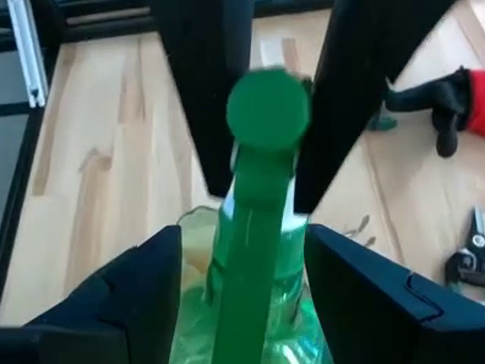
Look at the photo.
- vertical offset, wrist-cam image, gripper line to the green strap
Round it.
- 0.04 m up
- How far are the tips of the gripper jaws from the green spray bottle? Round it.
- 0.03 m
